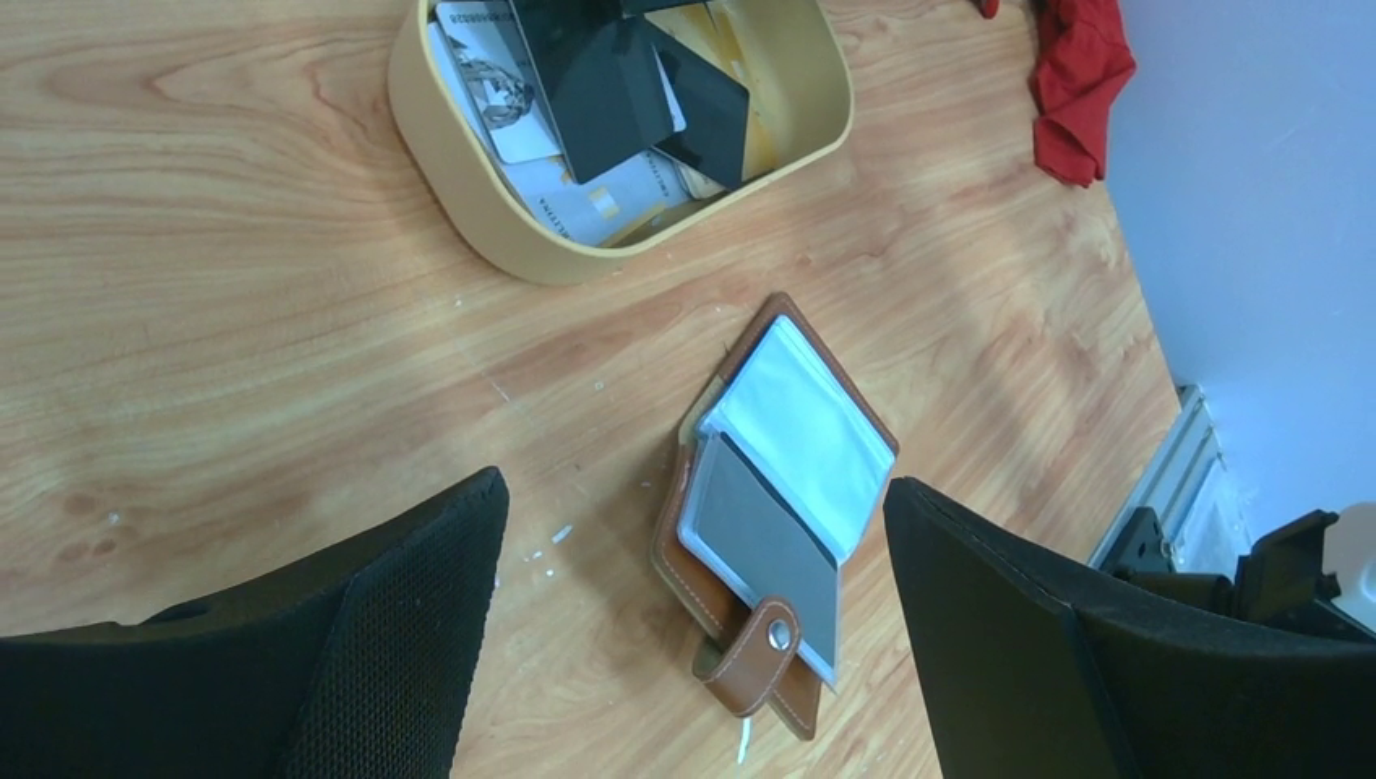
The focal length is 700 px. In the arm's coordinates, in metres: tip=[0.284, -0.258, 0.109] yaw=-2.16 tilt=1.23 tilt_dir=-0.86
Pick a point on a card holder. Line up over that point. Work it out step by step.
Card holder: at (752, 669)
Going straight down, the gripper lands at: (511, 516)
Error right in the picture ≈ 0.067 m
Error up in the picture ≈ -0.046 m
Picture right, in the arm's axes = (cos(yaw), sin(yaw)) = (cos(-2.16), sin(-2.16)) = (-0.556, -0.831)
Picture up, in the arm's axes = (-sin(yaw), cos(yaw)) = (0.831, -0.556)
Move = error right × picture right + error up × picture up = 0.067 × (-0.556, -0.831) + (-0.046) × (0.831, -0.556) = (-0.075, -0.030) m
New position = tip + move = (0.284, -0.258) + (-0.075, -0.030) = (0.209, -0.288) m
Distance to move = √((-0.075)² + (-0.030)²) = 0.081 m
Lined up to begin with (within 0.02 m)? 0.081 ≥ 0.02, so no
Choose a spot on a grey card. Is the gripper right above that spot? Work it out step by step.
Grey card: at (742, 534)
Going straight down, the gripper lands at: (511, 516)
Error right in the picture ≈ 0.076 m
Error up in the picture ≈ -0.002 m
Picture right, in the arm's axes = (cos(yaw), sin(yaw)) = (cos(-2.16), sin(-2.16)) = (-0.556, -0.831)
Picture up, in the arm's axes = (-sin(yaw), cos(yaw)) = (0.831, -0.556)
Move = error right × picture right + error up × picture up = 0.076 × (-0.556, -0.831) + (-0.002) × (0.831, -0.556) = (-0.044, -0.062) m
New position = tip + move = (0.284, -0.258) + (-0.044, -0.062) = (0.240, -0.320) m
Distance to move = √((-0.044)² + (-0.062)²) = 0.076 m
Lined up (within 0.02 m)? 0.076 ≥ 0.02, so no
